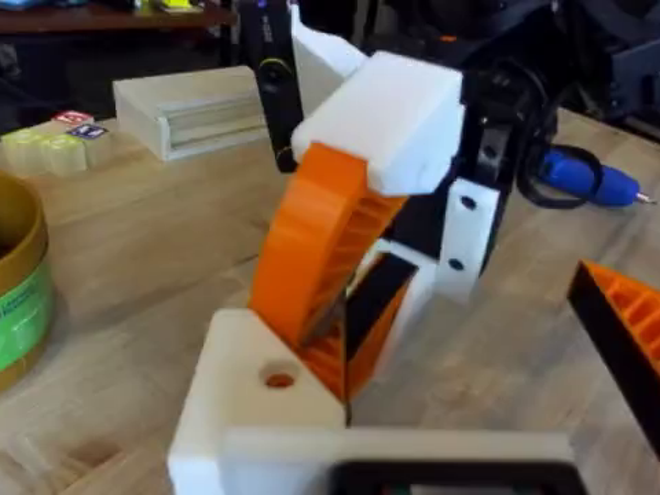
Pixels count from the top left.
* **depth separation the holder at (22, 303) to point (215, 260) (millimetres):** 153
